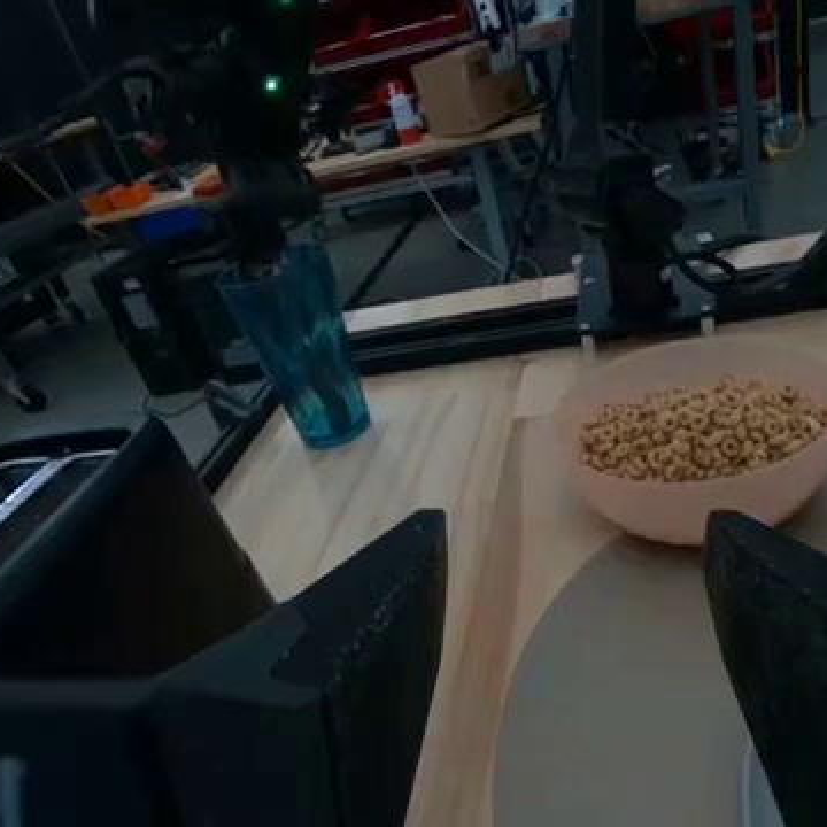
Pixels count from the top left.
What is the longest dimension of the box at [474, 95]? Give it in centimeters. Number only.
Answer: 39.2
